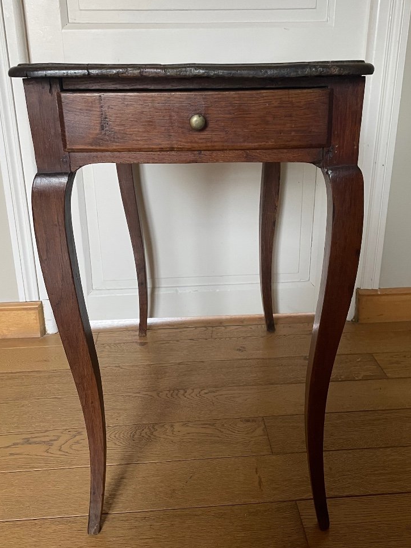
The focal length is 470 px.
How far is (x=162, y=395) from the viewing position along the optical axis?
4.19 ft

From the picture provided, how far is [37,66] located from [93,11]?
73 cm

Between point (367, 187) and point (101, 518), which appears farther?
point (367, 187)

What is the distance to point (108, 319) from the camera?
1.64 m

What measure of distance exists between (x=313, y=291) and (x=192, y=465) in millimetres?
810

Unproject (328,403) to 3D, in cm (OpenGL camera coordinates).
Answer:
(32, -34, -124)

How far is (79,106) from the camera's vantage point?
0.70m

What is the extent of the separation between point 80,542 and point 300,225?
1085 millimetres

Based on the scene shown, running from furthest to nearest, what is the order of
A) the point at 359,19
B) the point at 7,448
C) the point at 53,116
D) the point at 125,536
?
the point at 359,19
the point at 7,448
the point at 125,536
the point at 53,116

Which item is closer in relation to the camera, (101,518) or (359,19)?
(101,518)

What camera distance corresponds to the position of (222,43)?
130cm

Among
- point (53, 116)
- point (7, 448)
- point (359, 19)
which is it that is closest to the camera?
point (53, 116)

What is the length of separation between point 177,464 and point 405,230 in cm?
105

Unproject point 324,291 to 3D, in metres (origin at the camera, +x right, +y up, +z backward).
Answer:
(0.20, -0.03, -0.78)

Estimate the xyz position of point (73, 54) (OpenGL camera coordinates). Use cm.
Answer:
(-37, 61, -130)

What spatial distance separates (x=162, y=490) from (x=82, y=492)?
0.17 meters

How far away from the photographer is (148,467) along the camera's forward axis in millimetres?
1041

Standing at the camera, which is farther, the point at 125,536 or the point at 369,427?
the point at 369,427

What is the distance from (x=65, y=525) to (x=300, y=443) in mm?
521

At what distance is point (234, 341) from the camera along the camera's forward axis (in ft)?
5.02

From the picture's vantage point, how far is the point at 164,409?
1.22 m

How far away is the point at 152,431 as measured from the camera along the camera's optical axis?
1.15 meters

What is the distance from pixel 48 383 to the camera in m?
1.34
